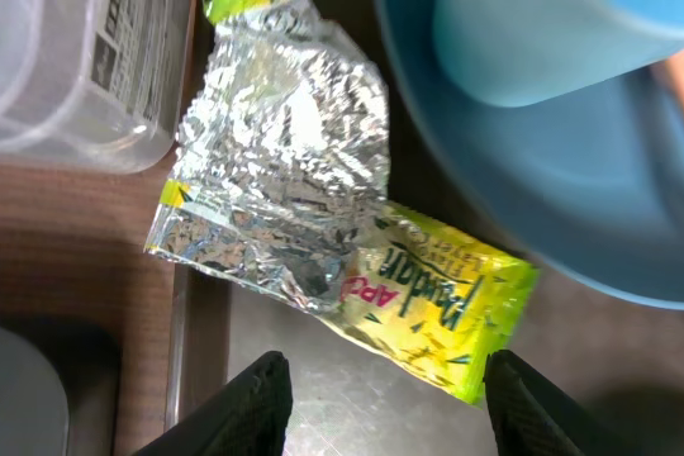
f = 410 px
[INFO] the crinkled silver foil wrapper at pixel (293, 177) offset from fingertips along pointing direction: 3.9 centimeters.
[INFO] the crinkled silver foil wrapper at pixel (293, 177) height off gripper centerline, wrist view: Up by 3.4 centimeters.
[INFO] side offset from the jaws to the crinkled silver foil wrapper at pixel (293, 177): Left by 2.5 centimeters.
